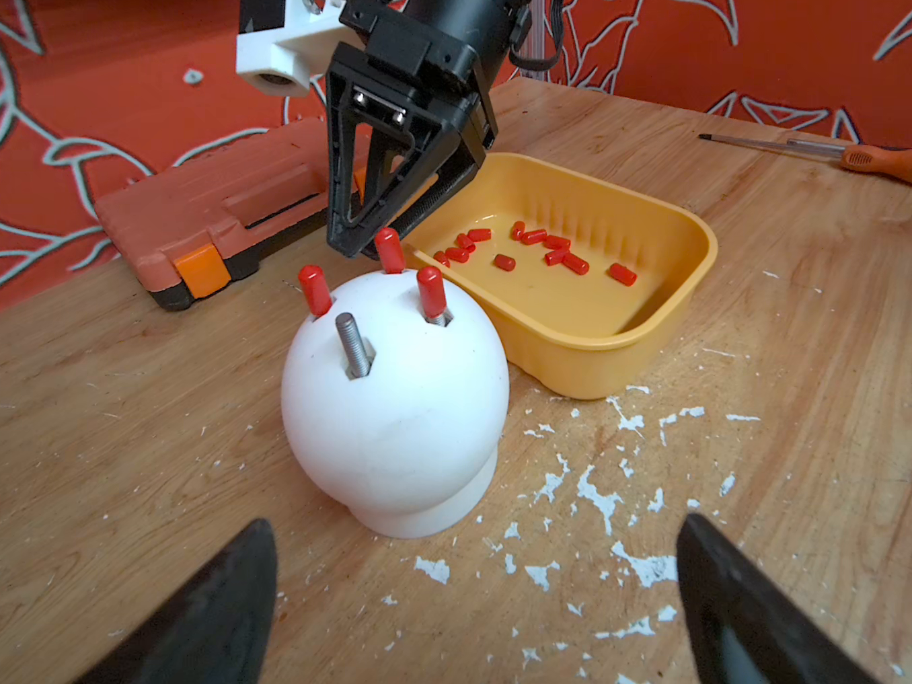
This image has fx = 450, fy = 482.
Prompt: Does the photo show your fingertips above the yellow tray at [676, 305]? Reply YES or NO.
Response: NO

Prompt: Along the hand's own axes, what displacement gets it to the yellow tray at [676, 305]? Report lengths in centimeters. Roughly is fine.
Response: 12 centimeters to the right; 4 centimeters down; 17 centimeters forward

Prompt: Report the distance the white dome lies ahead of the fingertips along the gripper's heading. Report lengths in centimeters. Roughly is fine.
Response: around 8 centimeters

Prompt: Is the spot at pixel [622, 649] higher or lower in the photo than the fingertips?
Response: lower

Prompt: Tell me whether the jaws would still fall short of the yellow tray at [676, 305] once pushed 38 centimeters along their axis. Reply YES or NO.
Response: NO

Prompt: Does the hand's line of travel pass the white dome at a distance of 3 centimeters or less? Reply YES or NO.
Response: NO

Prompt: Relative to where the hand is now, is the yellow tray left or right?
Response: right

